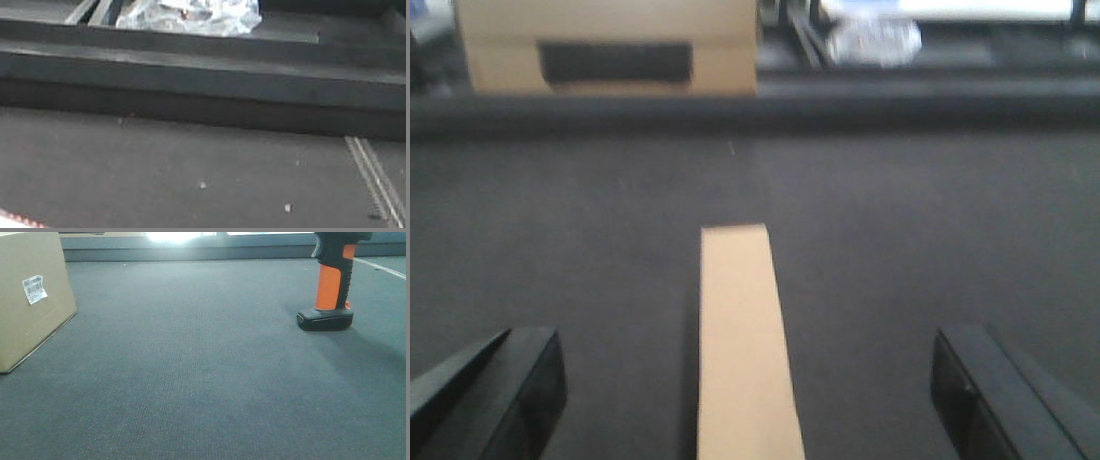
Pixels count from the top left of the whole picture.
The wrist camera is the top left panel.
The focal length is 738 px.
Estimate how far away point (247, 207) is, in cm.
76.7
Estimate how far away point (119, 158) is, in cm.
86.1
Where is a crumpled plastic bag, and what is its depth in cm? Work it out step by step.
Location: (192, 2)
Edge pixels: (136, 0), (259, 10)
Size in pixels = sqrt((259 - 136)^2 + (10 - 0)^2) = 123 px
Physical size ≈ 28.6 cm
Distance = focal length * physical size / size in pixels = 738 * 28.6 / 123 = 171.6 cm
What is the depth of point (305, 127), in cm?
95.3
